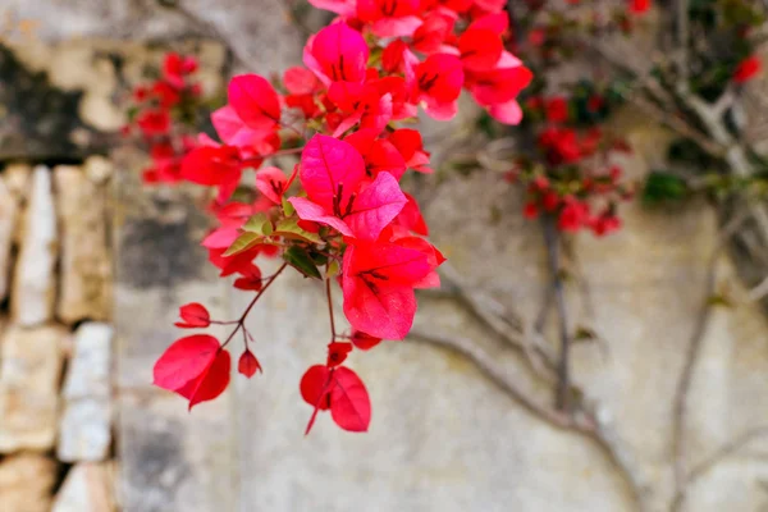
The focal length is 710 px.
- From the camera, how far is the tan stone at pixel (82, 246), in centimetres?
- The camera is 75.4 centimetres from the tan stone at pixel (82, 246).
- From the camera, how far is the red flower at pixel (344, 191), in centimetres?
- The camera is 29.0 centimetres from the red flower at pixel (344, 191).
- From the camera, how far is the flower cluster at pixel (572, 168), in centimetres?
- The camera is 74.1 centimetres from the flower cluster at pixel (572, 168).
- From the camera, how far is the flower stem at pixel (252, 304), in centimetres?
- The camera is 31.6 centimetres from the flower stem at pixel (252, 304).
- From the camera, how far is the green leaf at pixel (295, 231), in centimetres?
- The camera is 28.9 centimetres from the green leaf at pixel (295, 231).
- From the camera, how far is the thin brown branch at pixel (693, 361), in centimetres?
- The camera is 75.6 centimetres from the thin brown branch at pixel (693, 361).
